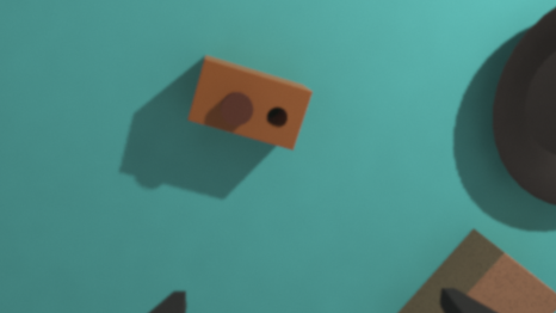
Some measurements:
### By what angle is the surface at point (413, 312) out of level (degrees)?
90 deg

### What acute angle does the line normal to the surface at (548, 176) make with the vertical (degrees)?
30 deg

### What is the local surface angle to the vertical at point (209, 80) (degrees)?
90 deg

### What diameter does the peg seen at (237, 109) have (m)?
0.021 meters

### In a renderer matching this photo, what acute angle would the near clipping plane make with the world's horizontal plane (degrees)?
17 deg

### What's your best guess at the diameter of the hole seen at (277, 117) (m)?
0.014 meters

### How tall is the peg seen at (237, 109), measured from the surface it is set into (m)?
0.008 meters

